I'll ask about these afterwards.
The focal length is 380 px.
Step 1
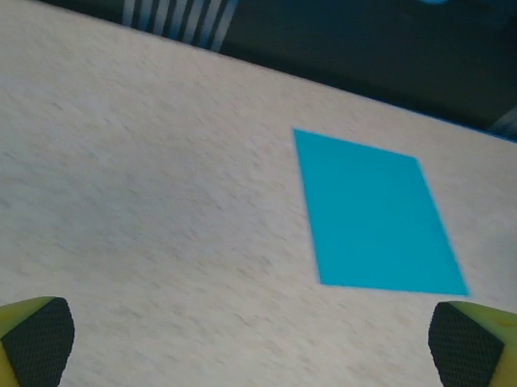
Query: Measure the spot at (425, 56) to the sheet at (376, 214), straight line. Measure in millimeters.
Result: 256
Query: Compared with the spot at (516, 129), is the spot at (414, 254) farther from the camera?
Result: no
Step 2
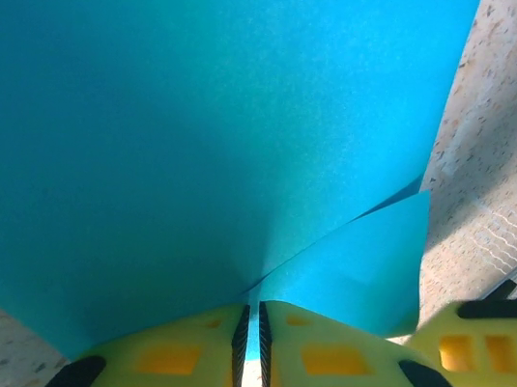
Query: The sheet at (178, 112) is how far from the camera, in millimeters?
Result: 53
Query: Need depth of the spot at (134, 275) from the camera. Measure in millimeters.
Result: 66
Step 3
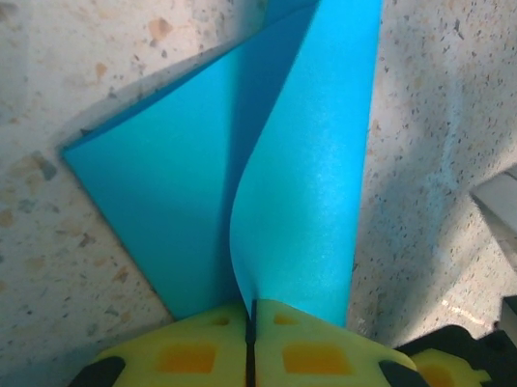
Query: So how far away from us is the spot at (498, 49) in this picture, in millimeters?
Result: 154
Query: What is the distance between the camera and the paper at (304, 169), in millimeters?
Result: 82
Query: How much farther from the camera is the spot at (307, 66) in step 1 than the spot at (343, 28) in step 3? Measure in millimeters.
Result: 444
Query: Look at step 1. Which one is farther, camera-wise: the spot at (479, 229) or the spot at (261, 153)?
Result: spot at (479, 229)
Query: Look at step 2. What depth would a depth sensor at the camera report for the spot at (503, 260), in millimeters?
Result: 329
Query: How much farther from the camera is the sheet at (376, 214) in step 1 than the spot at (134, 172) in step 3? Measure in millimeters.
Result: 362
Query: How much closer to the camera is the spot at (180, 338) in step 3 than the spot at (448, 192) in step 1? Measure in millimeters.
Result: 430
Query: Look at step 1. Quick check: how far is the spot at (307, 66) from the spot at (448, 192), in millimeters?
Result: 253
